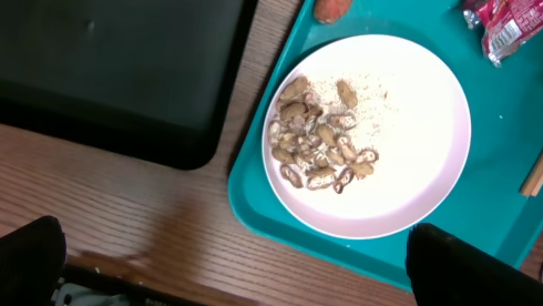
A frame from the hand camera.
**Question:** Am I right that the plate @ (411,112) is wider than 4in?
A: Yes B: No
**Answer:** A

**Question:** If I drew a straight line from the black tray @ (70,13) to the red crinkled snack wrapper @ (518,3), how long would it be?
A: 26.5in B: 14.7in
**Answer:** B

